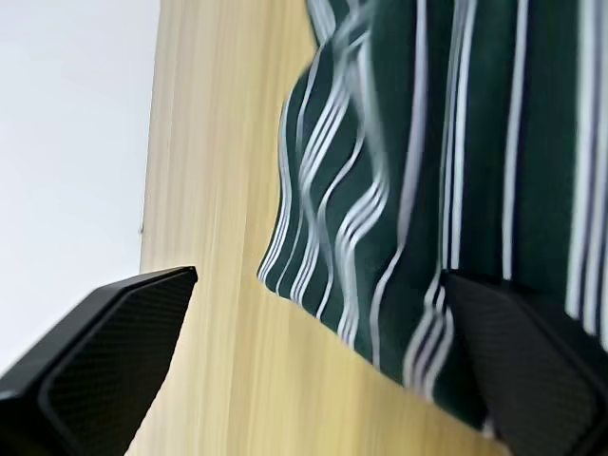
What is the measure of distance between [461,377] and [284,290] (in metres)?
0.105

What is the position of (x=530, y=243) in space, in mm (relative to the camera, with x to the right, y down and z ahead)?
(61, -1, 80)

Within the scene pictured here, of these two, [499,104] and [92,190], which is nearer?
[499,104]

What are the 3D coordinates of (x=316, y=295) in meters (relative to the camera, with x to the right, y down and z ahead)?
(0.004, 0.026, 0.150)

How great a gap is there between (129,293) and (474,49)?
0.119 m

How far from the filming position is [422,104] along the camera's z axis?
4.08 inches

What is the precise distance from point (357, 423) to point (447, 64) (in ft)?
0.476

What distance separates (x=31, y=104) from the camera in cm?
42.9

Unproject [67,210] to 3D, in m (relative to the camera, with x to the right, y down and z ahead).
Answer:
(-0.397, -0.061, 0.475)

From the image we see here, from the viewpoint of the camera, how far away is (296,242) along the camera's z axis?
6.52 inches

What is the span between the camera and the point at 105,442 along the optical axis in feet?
0.189

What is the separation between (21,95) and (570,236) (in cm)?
64.4

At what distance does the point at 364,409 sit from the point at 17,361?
0.387 ft

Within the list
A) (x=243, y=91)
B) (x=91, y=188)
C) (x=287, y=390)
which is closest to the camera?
(x=287, y=390)

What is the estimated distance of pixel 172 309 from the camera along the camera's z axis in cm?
8.2

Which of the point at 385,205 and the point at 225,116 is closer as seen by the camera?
the point at 385,205

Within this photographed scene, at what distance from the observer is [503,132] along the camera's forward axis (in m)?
0.085

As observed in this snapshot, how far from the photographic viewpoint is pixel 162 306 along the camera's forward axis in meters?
0.076

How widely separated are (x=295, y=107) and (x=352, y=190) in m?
0.076

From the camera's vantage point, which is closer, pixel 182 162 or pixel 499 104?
pixel 499 104

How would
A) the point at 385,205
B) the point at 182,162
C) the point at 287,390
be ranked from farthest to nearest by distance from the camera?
the point at 182,162
the point at 287,390
the point at 385,205

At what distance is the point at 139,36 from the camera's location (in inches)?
19.77

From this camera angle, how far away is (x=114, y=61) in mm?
483
